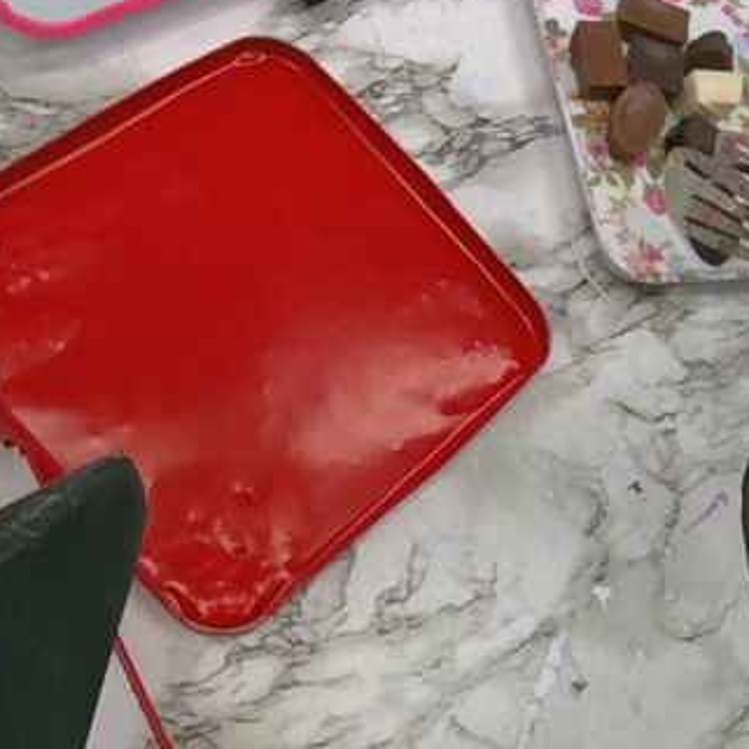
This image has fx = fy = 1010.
Query: width of the glossy red lid? Roughly is fine. Don't use digits.
Result: nineteen centimetres
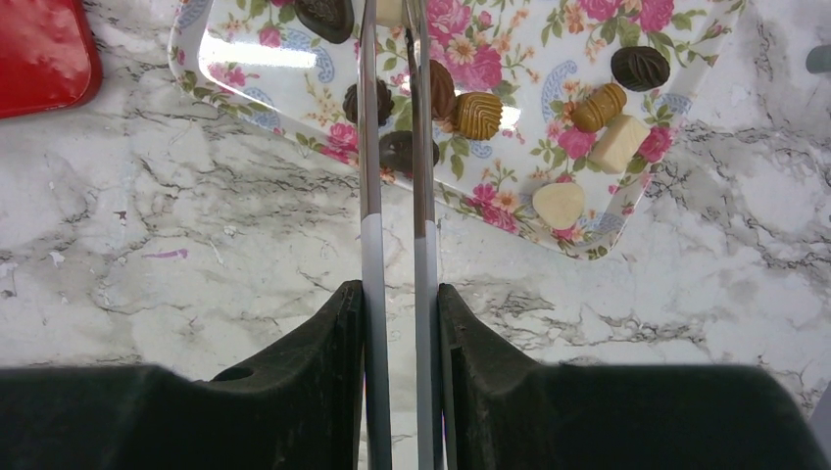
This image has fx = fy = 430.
Query: width of the chocolate at (639, 63)? Roughly is fine. Don't use digits.
Result: three centimetres
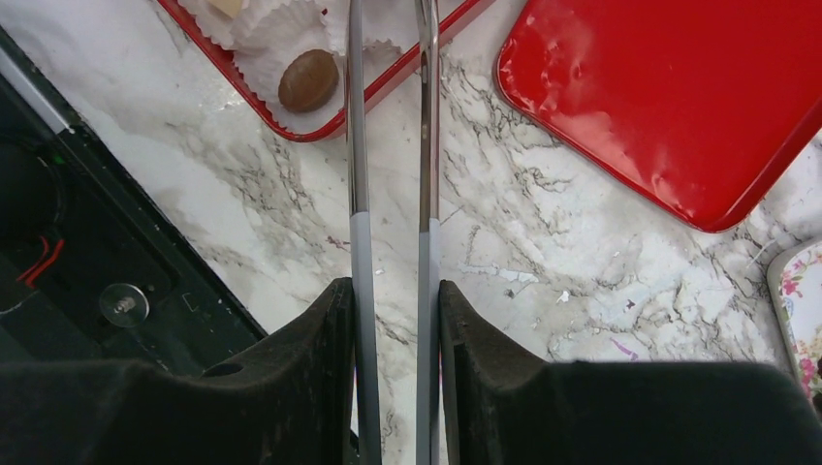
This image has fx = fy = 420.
Query: width of the brown chocolate at (309, 81)? Roughly is fine. Don't use digits.
Result: three centimetres
